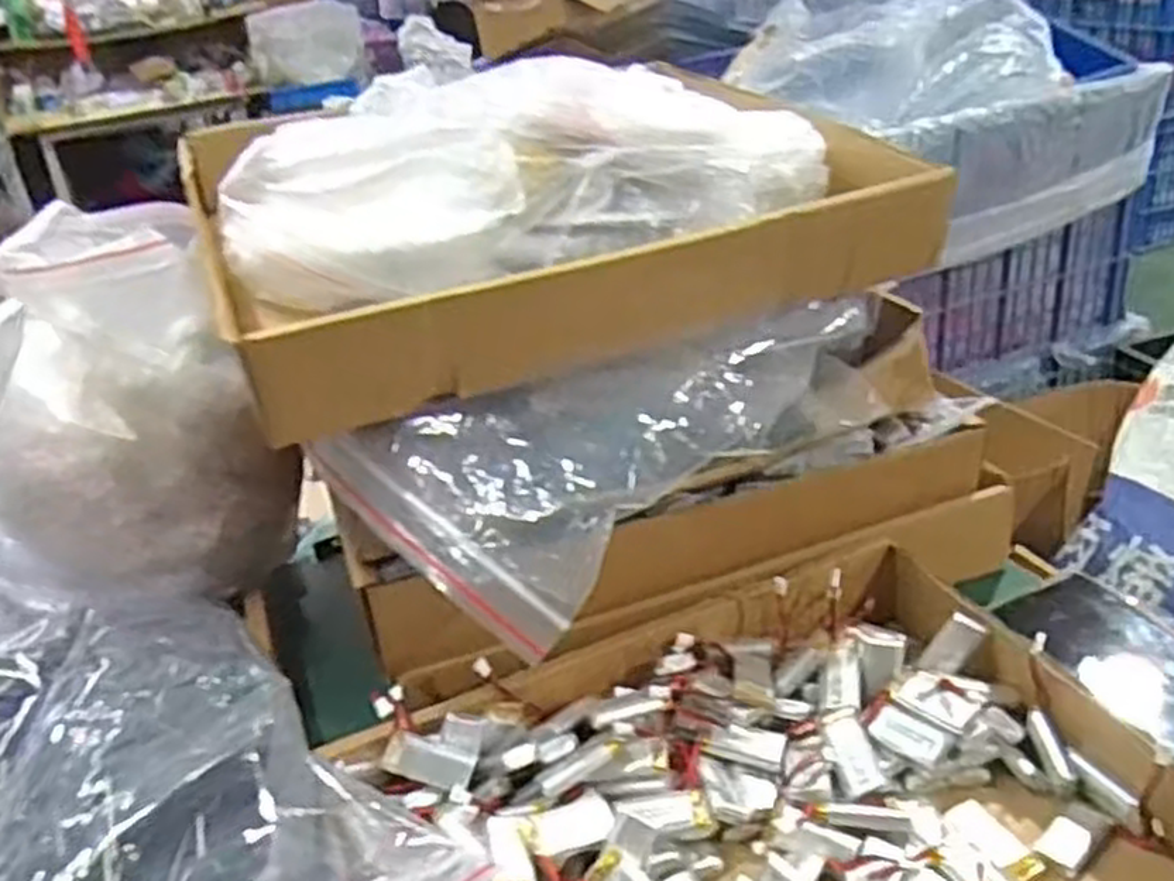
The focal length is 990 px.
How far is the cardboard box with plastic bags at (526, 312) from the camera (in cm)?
55.6
